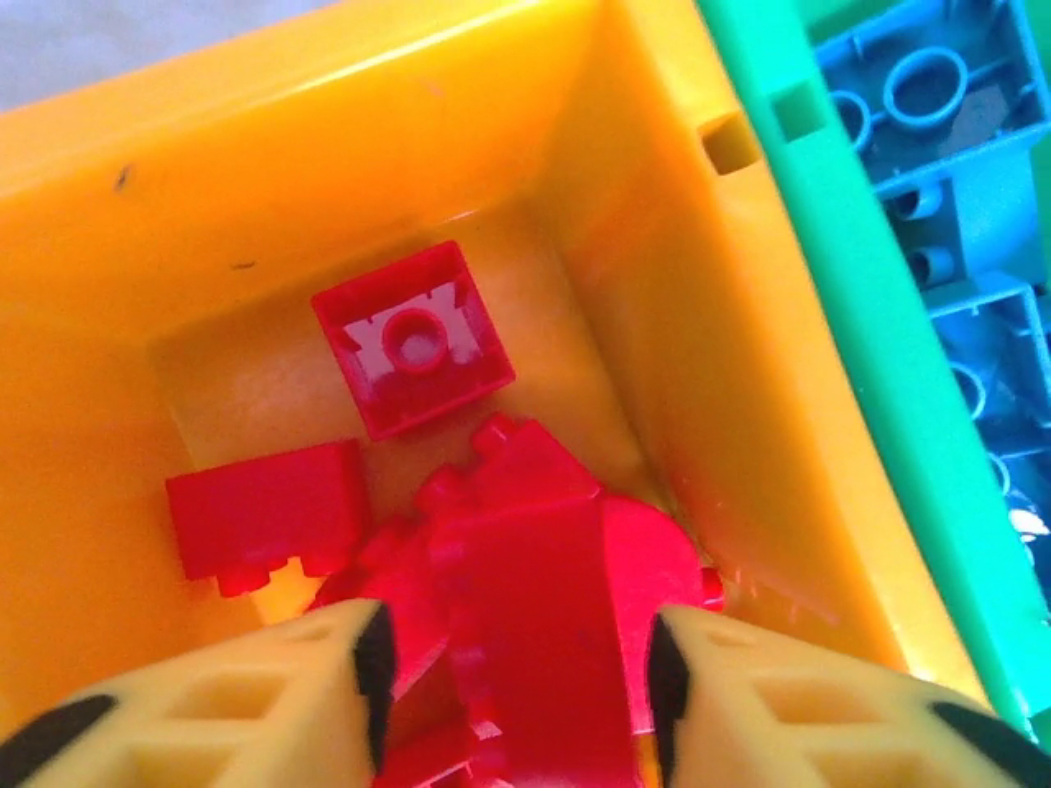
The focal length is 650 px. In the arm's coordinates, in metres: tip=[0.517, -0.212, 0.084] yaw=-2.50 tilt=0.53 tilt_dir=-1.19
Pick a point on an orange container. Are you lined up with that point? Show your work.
Orange container: pixel (498, 89)
Spot straight below the gripper: (481, 555)
Offset right in the picture ~ -0.002 m
Offset up in the picture ~ 0.084 m
Picture right, in the arm's axes = (cos(yaw), sin(yaw)) = (cos(-2.50), sin(-2.50)) = (-0.801, -0.598)
Picture up, in the arm's axes = (-sin(yaw), cos(yaw)) = (0.598, -0.801)
Move = offset right * picture right + offset up * picture up = -0.002 * (-0.801, -0.598) + 0.084 * (0.598, -0.801) = (0.052, -0.066) m
Goal = tip + move = (0.517, -0.212) + (0.052, -0.066) = (0.569, -0.278) m
Length of the move = sqrt(0.052**2 + (-0.066)**2) = 0.084 m
Lined up (within 0.02 m)? 0.084 >= 0.02, so no
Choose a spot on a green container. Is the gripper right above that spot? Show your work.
Green container: pixel (871, 296)
Spot straight below the gripper: (481, 555)
Offset right in the picture ~ 0.050 m
Offset up in the picture ~ 0.049 m
Picture right, in the arm's axes = (cos(yaw), sin(yaw)) = (cos(-2.50), sin(-2.50)) = (-0.801, -0.598)
Picture up, in the arm's axes = (-sin(yaw), cos(yaw)) = (0.598, -0.801)
Move = offset right * picture right + offset up * picture up = 0.050 * (-0.801, -0.598) + 0.049 * (0.598, -0.801) = (-0.011, -0.069) m
Goal = tip + move = (0.517, -0.212) + (-0.011, -0.069) = (0.506, -0.281) m
Length of the move = sqrt((-0.011)**2 + (-0.069)**2) = 0.070 m
Lined up (within 0.02 m)? 0.070 >= 0.02, so no
